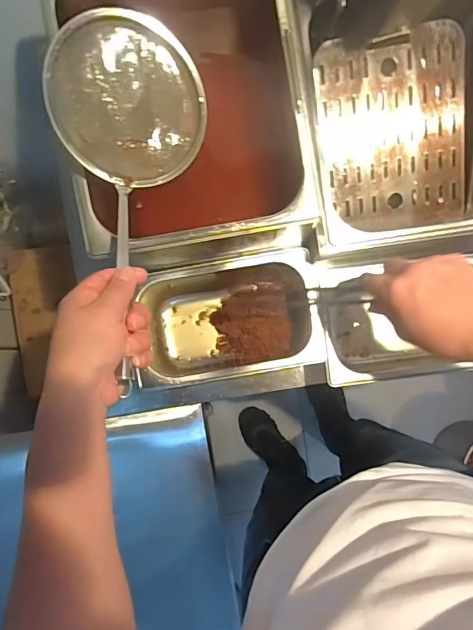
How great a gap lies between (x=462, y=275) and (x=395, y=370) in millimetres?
323

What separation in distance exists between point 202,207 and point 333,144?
0.693ft

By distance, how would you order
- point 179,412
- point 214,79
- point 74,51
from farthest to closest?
1. point 179,412
2. point 214,79
3. point 74,51

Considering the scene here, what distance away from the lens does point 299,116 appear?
520 millimetres

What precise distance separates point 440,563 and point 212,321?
0.502 metres

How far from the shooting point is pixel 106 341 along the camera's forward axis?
0.376 metres

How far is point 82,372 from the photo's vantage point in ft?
1.166

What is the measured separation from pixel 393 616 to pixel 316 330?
41.1 centimetres

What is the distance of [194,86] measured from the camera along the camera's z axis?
528mm

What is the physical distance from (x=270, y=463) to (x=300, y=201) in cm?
107.5

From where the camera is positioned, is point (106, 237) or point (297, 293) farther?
point (297, 293)

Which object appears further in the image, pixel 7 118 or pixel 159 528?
pixel 7 118

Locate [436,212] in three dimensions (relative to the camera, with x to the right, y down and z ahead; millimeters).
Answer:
(305, -150, 688)

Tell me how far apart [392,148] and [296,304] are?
0.260m

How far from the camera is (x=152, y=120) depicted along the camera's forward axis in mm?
524

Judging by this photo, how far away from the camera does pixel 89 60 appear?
496 mm

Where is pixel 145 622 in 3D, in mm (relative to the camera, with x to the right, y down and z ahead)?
(-141, 477, 636)

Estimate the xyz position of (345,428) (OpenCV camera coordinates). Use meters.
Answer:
(0.358, 0.375, 1.402)

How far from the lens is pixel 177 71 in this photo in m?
0.522

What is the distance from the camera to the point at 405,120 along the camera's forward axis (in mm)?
665

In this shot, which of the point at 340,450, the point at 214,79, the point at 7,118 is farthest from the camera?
the point at 340,450

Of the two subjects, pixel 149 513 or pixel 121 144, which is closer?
pixel 121 144

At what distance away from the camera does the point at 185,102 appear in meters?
0.528
